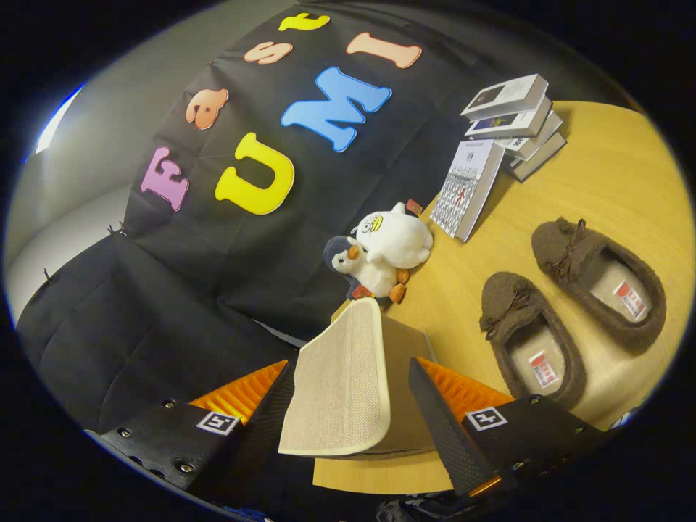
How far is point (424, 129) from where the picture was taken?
71.8 cm

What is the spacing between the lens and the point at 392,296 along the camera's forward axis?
22.94 inches

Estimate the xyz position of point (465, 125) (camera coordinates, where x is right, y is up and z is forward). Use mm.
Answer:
(442, 600, 687)

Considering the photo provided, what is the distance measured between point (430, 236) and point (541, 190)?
31.8cm

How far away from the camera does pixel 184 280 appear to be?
3.363 ft

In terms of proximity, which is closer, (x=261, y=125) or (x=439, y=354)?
(x=439, y=354)

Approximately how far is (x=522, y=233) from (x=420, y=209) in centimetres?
34.6

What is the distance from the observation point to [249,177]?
2.760ft

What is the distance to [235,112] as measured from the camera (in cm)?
70.7

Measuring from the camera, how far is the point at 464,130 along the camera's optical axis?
697mm

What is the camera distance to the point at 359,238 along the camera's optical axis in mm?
615

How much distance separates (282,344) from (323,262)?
20.56 inches

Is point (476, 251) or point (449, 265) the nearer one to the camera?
point (476, 251)

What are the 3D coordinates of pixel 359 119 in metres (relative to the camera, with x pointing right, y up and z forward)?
(0.039, 0.589, 0.722)

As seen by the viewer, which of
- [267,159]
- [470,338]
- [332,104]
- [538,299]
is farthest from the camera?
[267,159]

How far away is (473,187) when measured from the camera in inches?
16.39

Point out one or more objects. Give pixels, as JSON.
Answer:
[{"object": "wooden table", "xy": [612, 181]}, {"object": "storage box", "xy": [400, 384]}]

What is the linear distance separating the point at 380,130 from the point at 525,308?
31.89 inches
